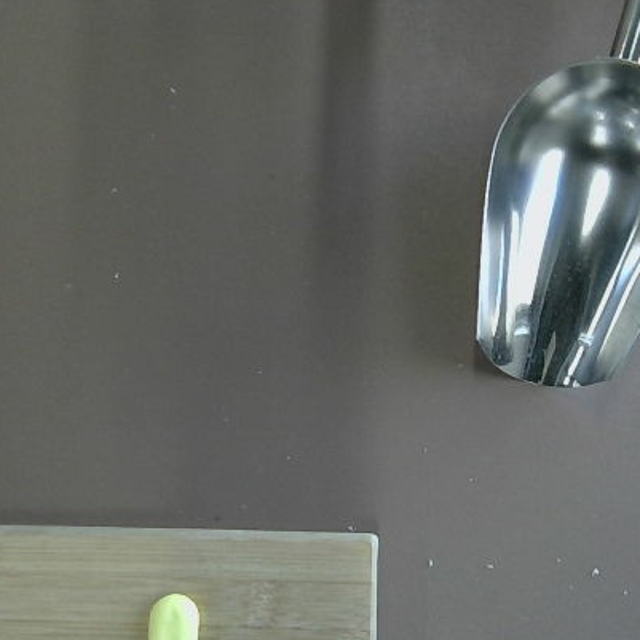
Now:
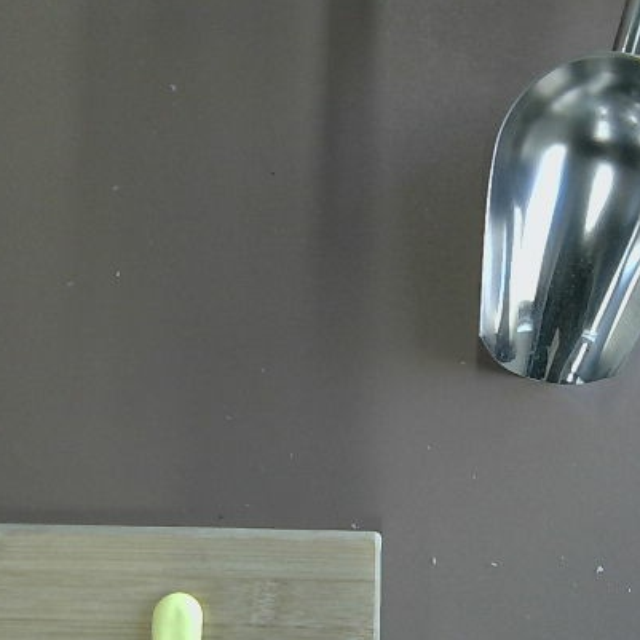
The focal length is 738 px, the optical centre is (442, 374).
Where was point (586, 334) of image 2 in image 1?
[583, 337]
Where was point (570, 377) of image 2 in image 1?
[567, 380]
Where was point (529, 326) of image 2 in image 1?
[526, 329]
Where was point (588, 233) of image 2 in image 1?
[585, 237]
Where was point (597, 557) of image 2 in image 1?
[594, 560]
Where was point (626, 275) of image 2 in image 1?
[623, 278]
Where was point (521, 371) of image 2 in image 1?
[518, 374]
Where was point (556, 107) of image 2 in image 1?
[553, 112]
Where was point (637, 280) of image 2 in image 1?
[634, 283]
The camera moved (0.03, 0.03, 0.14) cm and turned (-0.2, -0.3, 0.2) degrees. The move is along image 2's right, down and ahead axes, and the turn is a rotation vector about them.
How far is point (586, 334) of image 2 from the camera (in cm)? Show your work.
Same point in image 1: (583, 337)
Lens distortion: small
Without the rotation = (583, 337) rotated by (0.2, 0.3, -0.2) degrees = (587, 334)
Disparity in x = 587 − 586 = 1 px, too small to triangulate
Depth by eye ≈ 33.7 cm
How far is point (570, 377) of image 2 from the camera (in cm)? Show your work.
Same point in image 1: (567, 380)
Lens distortion: small
Without the rotation = (567, 380) rotated by (0.2, 0.3, -0.2) degrees = (571, 377)
Disparity in x = 571 − 570 = 1 px, too small to triangulate
Depth by eye ≈ 34.3 cm
